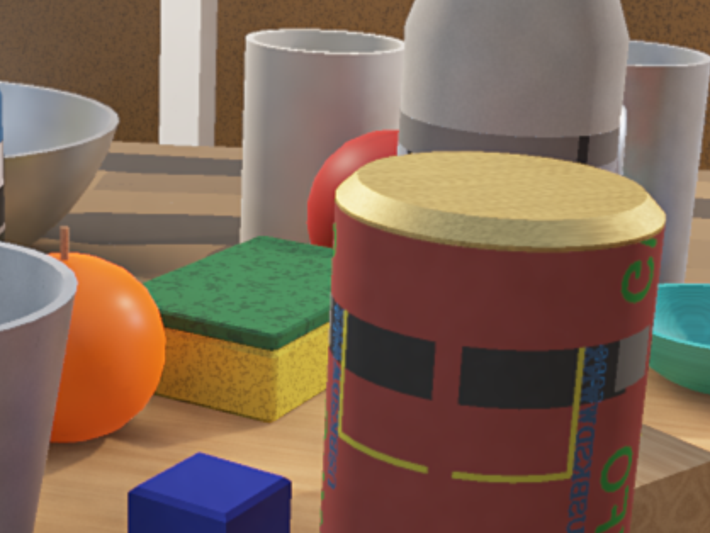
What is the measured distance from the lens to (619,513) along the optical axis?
30.5 cm

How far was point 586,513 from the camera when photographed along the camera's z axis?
29.6 cm

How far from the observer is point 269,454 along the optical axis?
474 mm

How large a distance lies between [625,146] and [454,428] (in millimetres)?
339

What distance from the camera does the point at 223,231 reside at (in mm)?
726

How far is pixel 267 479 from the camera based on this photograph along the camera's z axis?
385 millimetres

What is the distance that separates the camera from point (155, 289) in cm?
52.7

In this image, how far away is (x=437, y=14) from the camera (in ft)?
1.292

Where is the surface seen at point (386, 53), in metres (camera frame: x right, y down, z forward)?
(0.013, -0.090, 0.650)

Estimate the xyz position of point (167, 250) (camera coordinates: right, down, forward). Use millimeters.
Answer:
(-85, -7, 691)

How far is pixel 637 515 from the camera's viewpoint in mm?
364

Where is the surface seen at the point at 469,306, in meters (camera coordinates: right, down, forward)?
(0.021, 0.007, 0.279)

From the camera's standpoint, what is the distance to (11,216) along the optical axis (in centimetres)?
59.3
